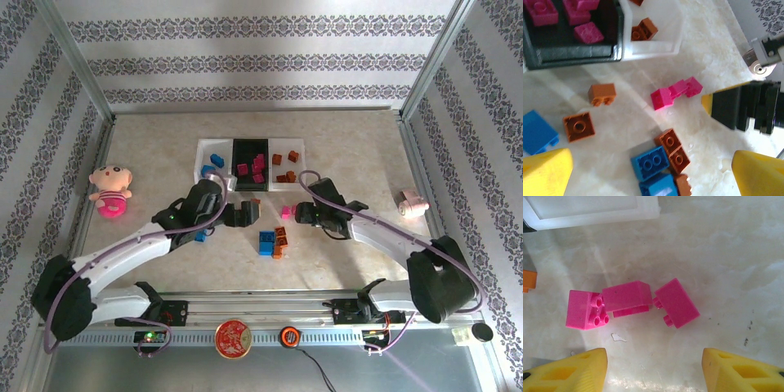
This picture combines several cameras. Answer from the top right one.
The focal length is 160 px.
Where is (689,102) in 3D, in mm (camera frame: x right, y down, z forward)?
(79, 7, 331)

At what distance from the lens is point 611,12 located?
8.65 inches

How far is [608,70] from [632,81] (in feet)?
0.144

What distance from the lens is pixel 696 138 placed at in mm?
312

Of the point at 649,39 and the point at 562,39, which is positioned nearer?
the point at 562,39

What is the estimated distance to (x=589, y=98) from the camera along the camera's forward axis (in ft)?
0.768

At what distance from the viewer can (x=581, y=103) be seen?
228mm

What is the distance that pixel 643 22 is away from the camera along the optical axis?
28.8 centimetres

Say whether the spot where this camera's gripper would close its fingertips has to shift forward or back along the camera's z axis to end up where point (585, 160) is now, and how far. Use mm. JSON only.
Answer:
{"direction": "forward", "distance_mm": 115}

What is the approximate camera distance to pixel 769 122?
0.187m

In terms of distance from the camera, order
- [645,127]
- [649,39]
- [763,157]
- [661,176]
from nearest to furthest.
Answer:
[763,157]
[661,176]
[645,127]
[649,39]

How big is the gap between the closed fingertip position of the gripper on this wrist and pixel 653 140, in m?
0.176

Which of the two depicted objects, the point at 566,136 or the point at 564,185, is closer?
the point at 564,185

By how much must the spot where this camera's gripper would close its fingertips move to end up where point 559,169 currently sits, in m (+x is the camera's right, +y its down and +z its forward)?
(-0.048, 0.002, -0.012)

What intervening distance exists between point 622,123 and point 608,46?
115 millimetres

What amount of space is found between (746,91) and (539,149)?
246 millimetres

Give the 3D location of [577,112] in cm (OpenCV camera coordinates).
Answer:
(-10.2, 1.8, 22.2)

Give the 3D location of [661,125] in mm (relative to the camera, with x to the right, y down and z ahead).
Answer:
(18, 46, 281)

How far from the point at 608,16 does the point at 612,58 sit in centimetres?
5.8

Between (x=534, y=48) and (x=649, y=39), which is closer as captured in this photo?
(x=534, y=48)

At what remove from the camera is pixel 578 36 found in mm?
235

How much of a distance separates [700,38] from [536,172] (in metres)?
0.441

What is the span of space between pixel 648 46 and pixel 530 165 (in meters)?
0.232

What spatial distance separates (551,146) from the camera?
19.5 centimetres

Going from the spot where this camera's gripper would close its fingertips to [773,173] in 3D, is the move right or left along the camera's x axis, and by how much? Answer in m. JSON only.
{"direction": "right", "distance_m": 0.050}

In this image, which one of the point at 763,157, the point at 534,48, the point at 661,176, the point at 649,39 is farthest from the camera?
the point at 649,39

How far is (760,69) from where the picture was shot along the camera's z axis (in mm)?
478
